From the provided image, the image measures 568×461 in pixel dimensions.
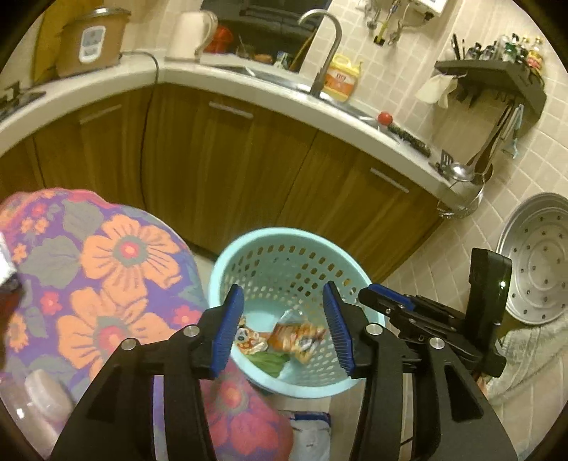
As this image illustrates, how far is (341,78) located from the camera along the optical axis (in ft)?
2.571

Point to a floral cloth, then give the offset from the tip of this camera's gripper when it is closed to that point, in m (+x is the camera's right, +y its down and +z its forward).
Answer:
[107,266], offset (-0.175, -0.003, 0.033)

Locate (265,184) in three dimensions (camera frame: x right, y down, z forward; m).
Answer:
(-0.059, -0.158, 0.688)

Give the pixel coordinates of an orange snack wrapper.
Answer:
(295,335)

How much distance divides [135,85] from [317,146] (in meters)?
0.556

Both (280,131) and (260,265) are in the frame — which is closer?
(260,265)

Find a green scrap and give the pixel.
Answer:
[270,362]

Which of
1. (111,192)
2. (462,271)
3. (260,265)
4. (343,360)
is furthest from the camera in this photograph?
(111,192)

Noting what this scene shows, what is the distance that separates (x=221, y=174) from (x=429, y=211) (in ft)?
2.315

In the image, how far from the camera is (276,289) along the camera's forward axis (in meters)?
0.469

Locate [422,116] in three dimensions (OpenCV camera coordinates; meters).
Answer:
(0.630, -0.531, 0.730)

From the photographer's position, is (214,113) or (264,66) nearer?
(214,113)

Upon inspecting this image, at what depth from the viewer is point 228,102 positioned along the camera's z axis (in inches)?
20.73

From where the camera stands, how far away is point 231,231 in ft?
2.805

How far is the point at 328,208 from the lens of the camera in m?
0.695

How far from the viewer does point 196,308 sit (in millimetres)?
180

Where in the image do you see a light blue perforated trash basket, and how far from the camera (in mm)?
[245,248], 328 mm

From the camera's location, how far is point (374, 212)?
663 millimetres

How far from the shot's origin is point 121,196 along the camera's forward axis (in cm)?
59.1

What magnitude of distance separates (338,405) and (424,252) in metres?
0.704

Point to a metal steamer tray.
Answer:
(540, 259)

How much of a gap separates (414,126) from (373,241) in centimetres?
58.6
